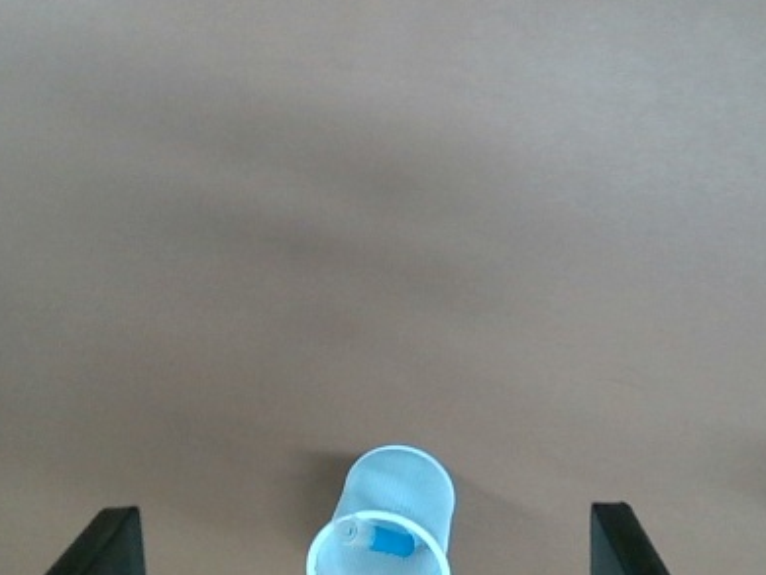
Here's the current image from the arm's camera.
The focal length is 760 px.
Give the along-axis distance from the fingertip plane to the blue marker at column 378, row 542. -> ~36.1 centimetres
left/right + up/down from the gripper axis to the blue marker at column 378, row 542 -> left by 1.4 centimetres, then down by 20.1 centimetres
